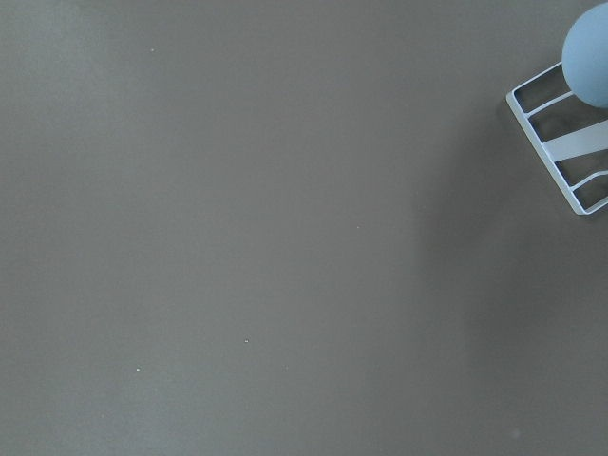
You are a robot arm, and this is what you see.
I'd like the distance from the camera to point (66, 19).
Answer: 17 inches.
What's the range from the camera to point (241, 407)?
Answer: 17 inches.
What's the distance to point (286, 85) from the camera position?
Answer: 17 inches.
How far are point (325, 387) and point (183, 395) from each other?
Answer: 5 inches.
depth from camera for point (49, 29)
Answer: 17 inches.
How far apart, point to point, are point (241, 407) and point (49, 29)?
Answer: 16 inches.
From this vantage point, how far off is point (183, 395)?
Answer: 17 inches.
Estimate the true distance between point (286, 85) and point (294, 199).
Answer: 4 inches.
